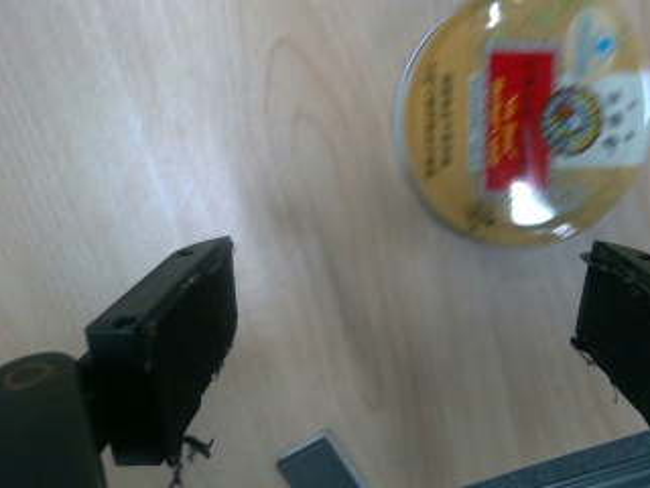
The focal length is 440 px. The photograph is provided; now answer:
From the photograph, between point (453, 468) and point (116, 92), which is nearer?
point (116, 92)

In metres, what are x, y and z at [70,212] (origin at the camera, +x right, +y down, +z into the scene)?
(-0.078, -0.010, 0.142)

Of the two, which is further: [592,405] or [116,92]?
[592,405]

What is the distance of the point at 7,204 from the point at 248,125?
0.253ft

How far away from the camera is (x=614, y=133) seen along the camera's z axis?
0.115 m

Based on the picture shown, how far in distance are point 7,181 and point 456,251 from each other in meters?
0.141

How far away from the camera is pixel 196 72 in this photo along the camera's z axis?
134mm

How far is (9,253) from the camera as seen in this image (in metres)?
0.145

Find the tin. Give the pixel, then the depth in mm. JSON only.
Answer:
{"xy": [527, 123], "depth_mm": 114}

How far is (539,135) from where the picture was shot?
0.115 metres

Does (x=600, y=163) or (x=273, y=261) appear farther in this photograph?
(x=273, y=261)

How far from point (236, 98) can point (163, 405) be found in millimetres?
96

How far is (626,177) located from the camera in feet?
0.385

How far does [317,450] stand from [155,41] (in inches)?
5.69

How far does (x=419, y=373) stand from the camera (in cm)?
15.6

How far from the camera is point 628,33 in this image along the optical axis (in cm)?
10.9

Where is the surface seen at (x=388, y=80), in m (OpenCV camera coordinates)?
(0.020, -0.050, 0.135)

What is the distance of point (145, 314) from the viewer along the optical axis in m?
0.067
